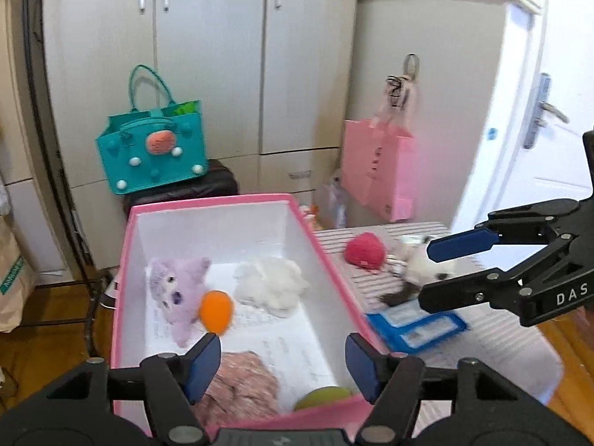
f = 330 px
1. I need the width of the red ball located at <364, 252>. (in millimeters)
It's about 62 millimeters across.
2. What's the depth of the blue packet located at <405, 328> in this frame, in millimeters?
The blue packet located at <405, 328> sits about 382 millimeters away.
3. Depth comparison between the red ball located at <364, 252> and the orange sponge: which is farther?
The farther one is the red ball.
